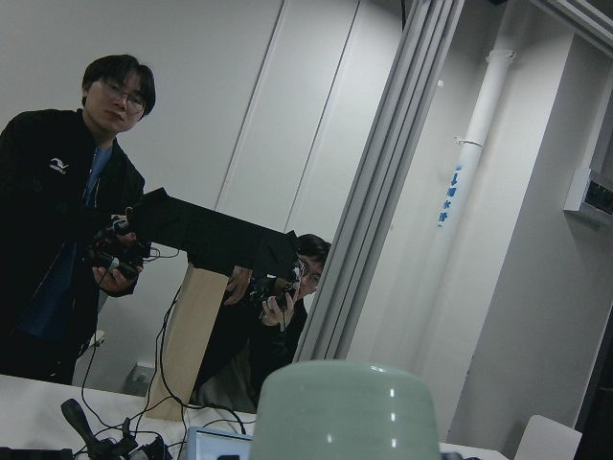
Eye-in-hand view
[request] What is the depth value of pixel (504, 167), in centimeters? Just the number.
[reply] 246.8
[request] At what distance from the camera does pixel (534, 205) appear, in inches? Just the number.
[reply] 91.9
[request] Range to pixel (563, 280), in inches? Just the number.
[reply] 97.3
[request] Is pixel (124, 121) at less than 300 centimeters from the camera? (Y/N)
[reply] Y.
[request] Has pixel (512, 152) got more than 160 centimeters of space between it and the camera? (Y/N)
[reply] Y.
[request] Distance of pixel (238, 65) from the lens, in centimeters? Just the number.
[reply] 242.0
